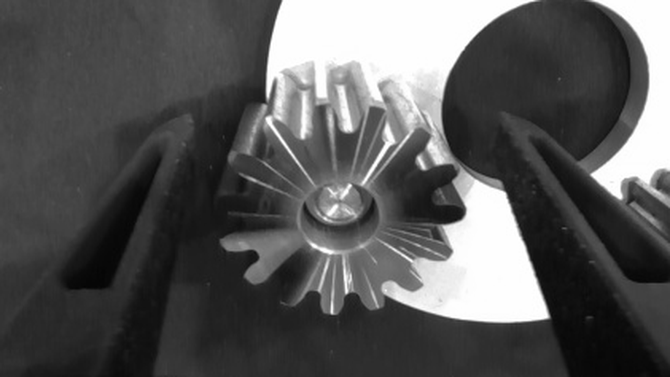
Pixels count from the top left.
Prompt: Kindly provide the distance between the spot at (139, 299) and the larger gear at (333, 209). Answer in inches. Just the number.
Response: 1.9

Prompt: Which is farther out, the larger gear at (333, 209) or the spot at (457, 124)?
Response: spot at (457, 124)

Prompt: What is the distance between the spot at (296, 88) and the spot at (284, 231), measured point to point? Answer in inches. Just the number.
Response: 1.3

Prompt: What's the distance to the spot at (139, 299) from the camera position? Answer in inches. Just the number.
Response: 3.1

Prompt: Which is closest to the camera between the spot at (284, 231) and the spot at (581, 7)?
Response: spot at (284, 231)

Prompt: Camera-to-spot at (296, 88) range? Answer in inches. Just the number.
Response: 4.6

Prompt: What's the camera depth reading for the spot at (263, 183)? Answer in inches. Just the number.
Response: 4.1

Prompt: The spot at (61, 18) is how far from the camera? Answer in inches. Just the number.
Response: 4.8

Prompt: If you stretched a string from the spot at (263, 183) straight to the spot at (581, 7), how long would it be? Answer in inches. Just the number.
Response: 3.6

